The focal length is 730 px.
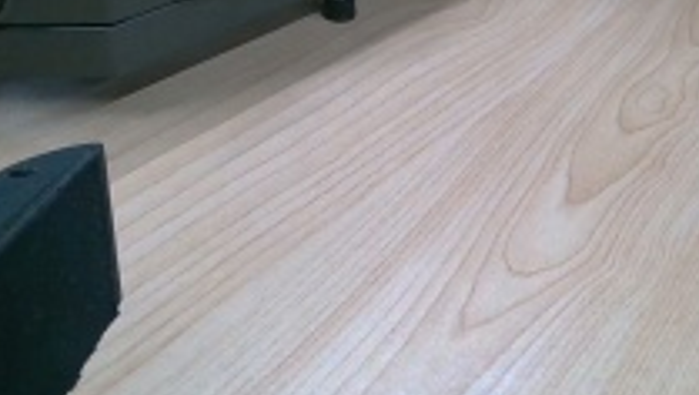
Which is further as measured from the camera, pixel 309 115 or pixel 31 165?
pixel 309 115

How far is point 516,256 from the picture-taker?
243 mm

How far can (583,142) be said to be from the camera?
296mm

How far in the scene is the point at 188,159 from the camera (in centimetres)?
27.1

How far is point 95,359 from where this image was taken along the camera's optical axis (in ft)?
0.650

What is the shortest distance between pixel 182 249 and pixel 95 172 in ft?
0.476

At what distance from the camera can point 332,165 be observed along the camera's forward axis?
0.896 ft

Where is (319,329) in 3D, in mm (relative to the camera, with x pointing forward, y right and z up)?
(214, -8, -37)

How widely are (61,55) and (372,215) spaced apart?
0.132 m

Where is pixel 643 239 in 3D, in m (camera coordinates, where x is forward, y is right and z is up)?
(0.253, 0.103, -0.014)

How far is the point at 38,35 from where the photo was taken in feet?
0.870

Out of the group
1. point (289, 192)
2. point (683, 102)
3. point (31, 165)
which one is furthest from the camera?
point (683, 102)

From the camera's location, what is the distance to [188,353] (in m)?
0.204

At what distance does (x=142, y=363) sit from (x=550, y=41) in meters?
0.259

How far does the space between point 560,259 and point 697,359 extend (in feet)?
0.165

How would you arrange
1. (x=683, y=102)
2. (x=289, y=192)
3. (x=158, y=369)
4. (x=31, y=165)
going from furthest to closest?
(x=683, y=102)
(x=289, y=192)
(x=158, y=369)
(x=31, y=165)

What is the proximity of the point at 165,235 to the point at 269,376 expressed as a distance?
0.211ft

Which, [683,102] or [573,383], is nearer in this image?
[573,383]

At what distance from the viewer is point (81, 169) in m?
0.088

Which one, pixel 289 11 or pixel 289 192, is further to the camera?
pixel 289 11

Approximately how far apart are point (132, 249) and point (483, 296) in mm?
111

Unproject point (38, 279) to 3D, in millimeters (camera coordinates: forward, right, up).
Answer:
(79, -33, -9)

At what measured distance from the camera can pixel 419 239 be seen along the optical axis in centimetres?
24.5
